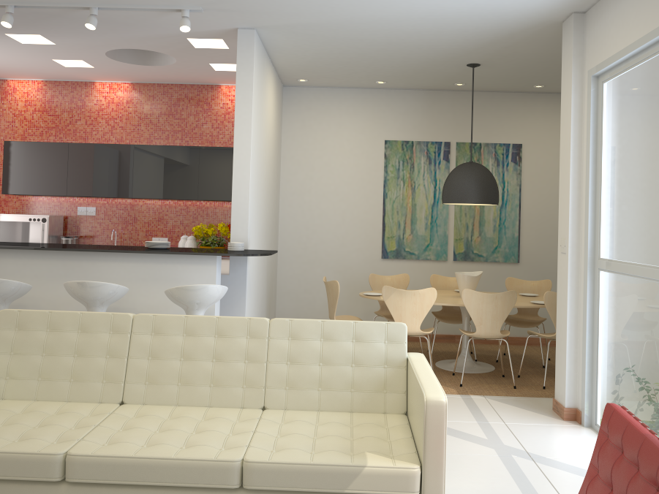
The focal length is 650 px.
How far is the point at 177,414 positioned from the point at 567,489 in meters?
2.24

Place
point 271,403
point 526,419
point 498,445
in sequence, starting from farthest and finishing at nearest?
point 526,419, point 498,445, point 271,403

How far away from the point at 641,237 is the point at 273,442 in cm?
266

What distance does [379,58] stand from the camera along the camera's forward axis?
6609 mm

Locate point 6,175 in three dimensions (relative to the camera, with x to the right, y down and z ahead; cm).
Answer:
(-398, -89, 796)

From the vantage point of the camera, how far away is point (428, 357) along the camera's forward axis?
7.30 m

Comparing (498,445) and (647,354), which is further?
(498,445)

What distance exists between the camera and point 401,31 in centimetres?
563

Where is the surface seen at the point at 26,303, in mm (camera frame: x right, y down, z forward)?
(-2405, 447, 5208)

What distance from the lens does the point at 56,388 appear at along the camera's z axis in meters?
3.66

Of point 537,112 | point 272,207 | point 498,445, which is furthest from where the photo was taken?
point 537,112

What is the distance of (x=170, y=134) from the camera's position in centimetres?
823

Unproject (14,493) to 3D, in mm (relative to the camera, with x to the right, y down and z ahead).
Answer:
(-1379, 1079, 2935)

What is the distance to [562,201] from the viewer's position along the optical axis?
521 centimetres

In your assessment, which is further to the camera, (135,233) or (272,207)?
(135,233)

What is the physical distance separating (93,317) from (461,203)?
4000 millimetres

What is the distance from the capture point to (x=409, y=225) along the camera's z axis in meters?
8.17

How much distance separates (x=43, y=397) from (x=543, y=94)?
22.1 ft

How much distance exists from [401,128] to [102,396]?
18.0 ft

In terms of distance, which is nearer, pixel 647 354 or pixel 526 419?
pixel 647 354

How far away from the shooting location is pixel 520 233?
8150mm

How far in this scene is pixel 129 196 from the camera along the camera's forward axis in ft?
26.0

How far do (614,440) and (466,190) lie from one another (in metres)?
4.37
